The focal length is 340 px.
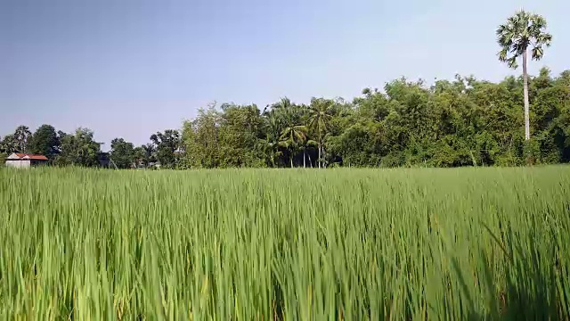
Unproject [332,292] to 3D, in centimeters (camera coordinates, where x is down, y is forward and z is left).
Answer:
(26, 68, -10)

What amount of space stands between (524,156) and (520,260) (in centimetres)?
2387

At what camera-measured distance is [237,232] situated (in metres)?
1.33

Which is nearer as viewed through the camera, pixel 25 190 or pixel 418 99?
pixel 25 190

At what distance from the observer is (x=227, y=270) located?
0.83 metres

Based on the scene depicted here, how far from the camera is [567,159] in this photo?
2292 cm

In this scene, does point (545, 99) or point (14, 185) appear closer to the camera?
point (14, 185)

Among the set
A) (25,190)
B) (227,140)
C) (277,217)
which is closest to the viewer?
(277,217)

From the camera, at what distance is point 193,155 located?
1484 inches

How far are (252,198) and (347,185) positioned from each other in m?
1.81

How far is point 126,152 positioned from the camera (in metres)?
68.5

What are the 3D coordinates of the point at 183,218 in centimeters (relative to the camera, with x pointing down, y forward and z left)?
(31, 179, 53)

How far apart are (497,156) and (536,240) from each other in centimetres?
2368

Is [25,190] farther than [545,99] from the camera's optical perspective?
No

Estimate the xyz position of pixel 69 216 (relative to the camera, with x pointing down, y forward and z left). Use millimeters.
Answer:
(322, 1969, 1250)

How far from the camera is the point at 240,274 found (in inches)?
32.7

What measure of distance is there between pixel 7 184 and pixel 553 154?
86.4ft

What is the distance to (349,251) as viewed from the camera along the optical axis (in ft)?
3.17

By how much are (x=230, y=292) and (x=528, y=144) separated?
23.8 meters

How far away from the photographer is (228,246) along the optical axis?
3.56ft

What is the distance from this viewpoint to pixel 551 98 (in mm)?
24109

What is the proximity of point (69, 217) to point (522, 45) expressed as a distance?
28.8m

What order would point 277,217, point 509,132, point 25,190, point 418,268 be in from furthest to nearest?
point 509,132, point 25,190, point 277,217, point 418,268
